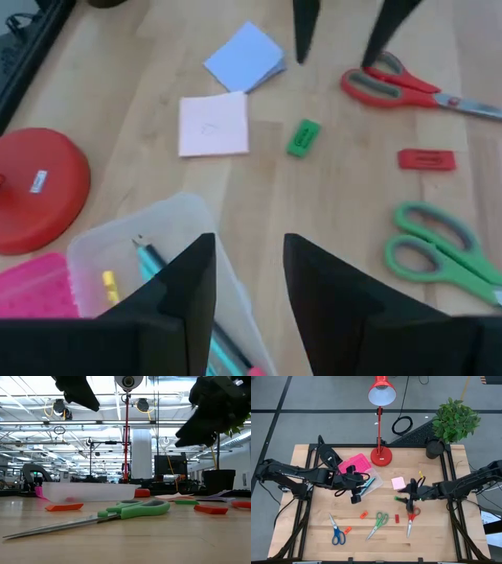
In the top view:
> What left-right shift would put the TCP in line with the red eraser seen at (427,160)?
19.2 centimeters to the right
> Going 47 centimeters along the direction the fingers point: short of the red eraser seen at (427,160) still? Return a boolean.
False
